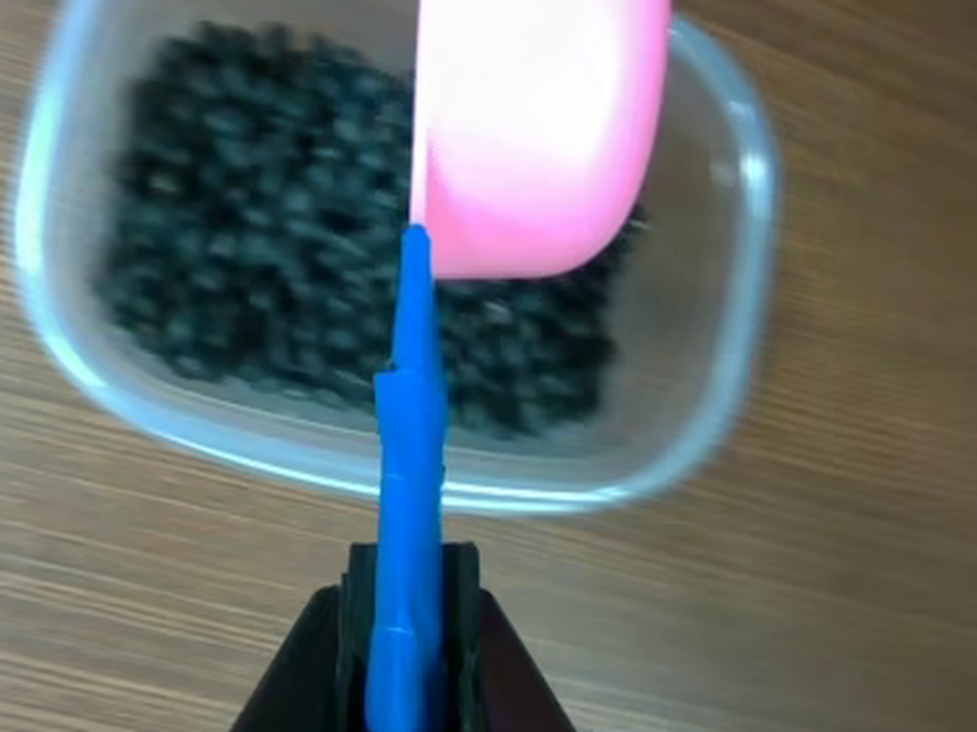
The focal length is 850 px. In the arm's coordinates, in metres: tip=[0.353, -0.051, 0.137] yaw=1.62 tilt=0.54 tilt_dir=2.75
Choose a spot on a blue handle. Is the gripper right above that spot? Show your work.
Blue handle: pixel (402, 670)
Where the gripper would land: (406, 631)
Offset right in the image ~ -0.006 m
Offset up in the image ~ 0.003 m
Image right, in the arm's axes = (cos(yaw), sin(yaw)) = (cos(1.62), sin(1.62)) = (-0.049, 0.999)
Image up, in the arm's axes = (-sin(yaw), cos(yaw)) = (-0.999, -0.049)
Move = offset right * image right + offset up * image up = -0.006 * (-0.049, 0.999) + 0.003 * (-0.999, -0.049) = (-0.003, -0.006) m
Target = tip + move = (0.353, -0.051) + (-0.003, -0.006) = (0.350, -0.057) m
Distance to move = sqrt((-0.003)**2 + (-0.006)**2) = 0.007 m
Lined up (within 0.02 m)? 0.007 < 0.02, so yes
